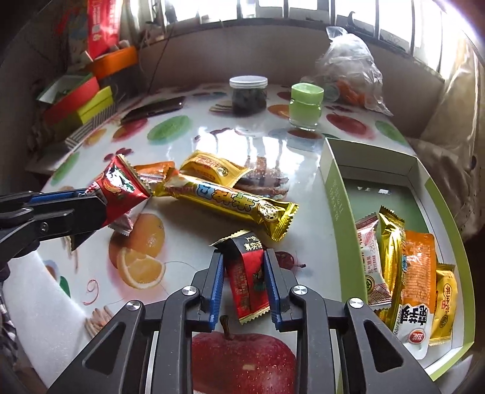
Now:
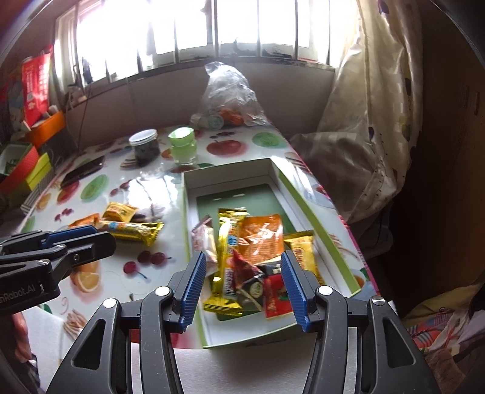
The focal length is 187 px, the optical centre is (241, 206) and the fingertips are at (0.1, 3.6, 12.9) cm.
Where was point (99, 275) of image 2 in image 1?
[162, 264]
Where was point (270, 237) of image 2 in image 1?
[425, 263]
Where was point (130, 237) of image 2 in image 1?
[238, 215]
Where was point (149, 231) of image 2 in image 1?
[276, 214]
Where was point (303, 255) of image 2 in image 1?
[450, 294]
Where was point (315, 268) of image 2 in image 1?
[454, 314]
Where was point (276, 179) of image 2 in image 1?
[418, 186]
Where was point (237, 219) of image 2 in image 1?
[402, 231]
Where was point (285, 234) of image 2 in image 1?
[436, 263]
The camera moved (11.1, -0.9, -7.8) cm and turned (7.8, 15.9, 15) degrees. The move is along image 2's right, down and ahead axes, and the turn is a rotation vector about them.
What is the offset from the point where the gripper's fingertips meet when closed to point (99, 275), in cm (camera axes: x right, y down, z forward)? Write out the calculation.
In image 1: (162, 264)
Lens distortion: too large to triangulate
Depth ≈ 18.6 cm
Right of the camera ≈ -19.4 cm
Down from the camera ≈ 9.4 cm
Offset = (right, down, depth) - fingertips = (-19.4, 9.4, 18.6) - (0.1, 3.6, 12.9) = (-19.5, 5.8, 5.7) cm
Would the fingertips close on that exact spot? no
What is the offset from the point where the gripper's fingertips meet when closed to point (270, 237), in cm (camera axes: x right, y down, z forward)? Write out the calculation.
In image 1: (425, 263)
Lens distortion: too large to triangulate
Depth ≈ 21.6 cm
Right of the camera = (x - centre x) × depth / focal length = (270 - 241) × 21.6 / 187 = 3.3 cm
Down from the camera = (y - centre y) × depth / focal length = (237 - 206) × 21.6 / 187 = 3.6 cm
Offset = (right, down, depth) - fingertips = (3.3, 3.6, 21.6) - (0.1, 3.6, 12.9) = (3.2, 0.0, 8.7) cm
Would the fingertips close on that exact spot? no
